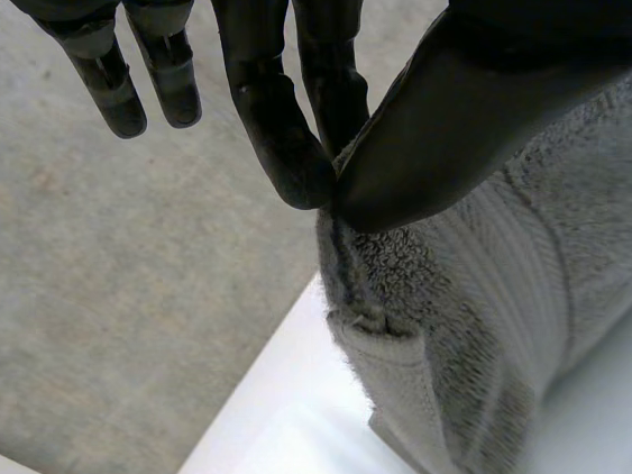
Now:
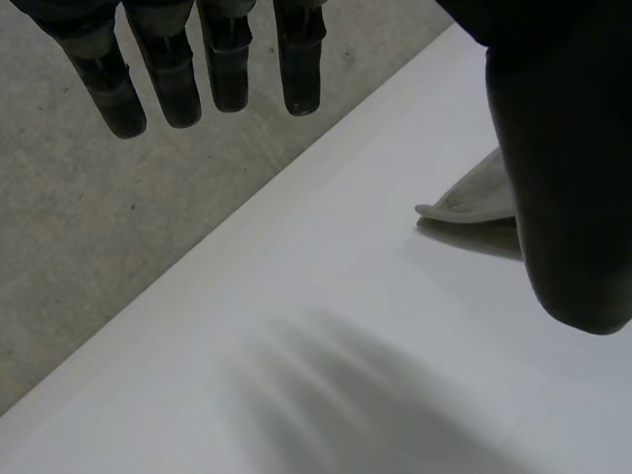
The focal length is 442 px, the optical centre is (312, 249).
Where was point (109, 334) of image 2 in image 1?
[241, 401]
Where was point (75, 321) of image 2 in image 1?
[208, 395]
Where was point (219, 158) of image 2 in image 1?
[295, 229]
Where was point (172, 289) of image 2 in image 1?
[286, 352]
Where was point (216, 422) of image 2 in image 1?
[384, 462]
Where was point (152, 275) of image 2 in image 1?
[261, 342]
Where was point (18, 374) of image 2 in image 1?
[173, 449]
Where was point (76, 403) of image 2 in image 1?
[242, 466]
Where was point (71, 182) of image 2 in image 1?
[184, 279]
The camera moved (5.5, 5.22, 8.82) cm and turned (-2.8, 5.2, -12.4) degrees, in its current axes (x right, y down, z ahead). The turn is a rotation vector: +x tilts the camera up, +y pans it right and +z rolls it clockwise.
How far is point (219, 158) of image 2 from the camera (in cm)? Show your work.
Same point in image 1: (295, 229)
Lens distortion: small
Corrected for the turn = (295, 229) rotated by (2.8, -5.2, 12.4) degrees = (262, 200)
Parallax in x = 262 - 219 = 43 px
Pixels from centre = 262 - 312 = -50 px
Depth = (focal length · move right - pixels from centre · move ahead) / parallax = (442 · 5.5 - (-50) · 8.82) / 43 = (2431 - (-441)) / 43 = 2872 / 43 = 66.8 cm
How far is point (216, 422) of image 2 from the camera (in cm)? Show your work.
Same point in image 1: (384, 462)
Lens distortion: small
Corrected for the turn = (384, 462) rotated by (2.8, -5.2, 12.4) degrees = (299, 441)
Parallax in x = 299 - 216 = 83 px
Pixels from centre = 299 - 312 = -13 px
Depth = (focal length · move right - pixels from centre · move ahead) / parallax = (442 · 5.5 - (-13) · 8.82) / 83 = (2431 - (-114.66)) / 83 = 2545.66 / 83 = 30.7 cm
